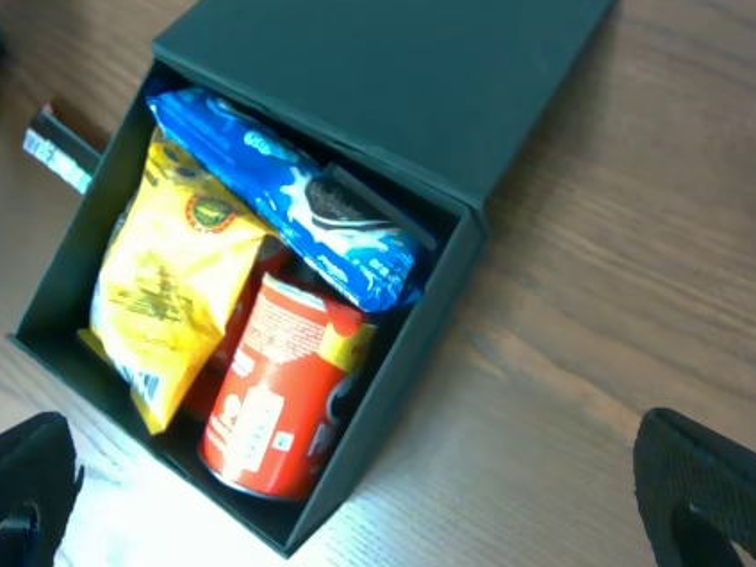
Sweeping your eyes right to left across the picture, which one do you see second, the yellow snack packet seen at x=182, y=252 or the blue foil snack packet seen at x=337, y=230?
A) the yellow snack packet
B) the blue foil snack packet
A
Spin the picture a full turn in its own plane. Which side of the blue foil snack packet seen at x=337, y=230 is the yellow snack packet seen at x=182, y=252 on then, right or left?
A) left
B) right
A
